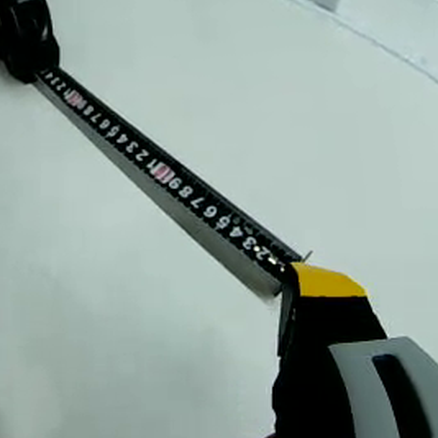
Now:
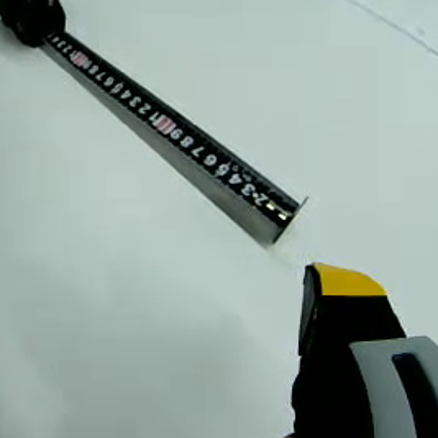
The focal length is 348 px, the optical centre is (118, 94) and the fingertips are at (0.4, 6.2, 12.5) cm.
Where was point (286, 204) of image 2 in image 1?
[288, 257]
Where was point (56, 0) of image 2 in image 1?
[50, 34]
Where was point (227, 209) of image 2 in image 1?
[226, 262]
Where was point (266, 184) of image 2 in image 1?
[268, 237]
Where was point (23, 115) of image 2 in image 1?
[14, 157]
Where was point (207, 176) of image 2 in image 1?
[207, 228]
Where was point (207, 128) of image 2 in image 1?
[206, 179]
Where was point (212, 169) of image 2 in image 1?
[212, 222]
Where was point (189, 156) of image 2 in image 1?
[188, 207]
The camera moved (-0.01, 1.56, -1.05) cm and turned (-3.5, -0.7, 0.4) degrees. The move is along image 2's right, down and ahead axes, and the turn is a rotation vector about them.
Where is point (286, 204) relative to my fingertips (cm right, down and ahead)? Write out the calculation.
Match in image 1: (288, 257)
Lens distortion: too large to triangulate
Estimated depth ≈ 17.1 cm
Right of the camera ≈ 9.4 cm
Down from the camera ≈ 6.1 cm
From the fingertips = (right, down, depth) - fingertips = (9.4, 6.1, 17.1) - (0.4, 6.2, 12.5) = (9.0, -0.1, 4.6) cm
Is that point where the fingertips would close? no
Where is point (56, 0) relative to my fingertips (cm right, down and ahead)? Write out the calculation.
Match in image 1: (50, 34)
Lens distortion: too large to triangulate
Estimated depth ≈ 29.9 cm
Right of the camera ≈ -5.5 cm
Down from the camera ≈ -8.4 cm
From the fingertips = (right, down, depth) - fingertips = (-5.5, -8.4, 29.9) - (0.4, 6.2, 12.5) = (-5.9, -14.6, 17.4) cm
Is that point where the fingertips would close? no
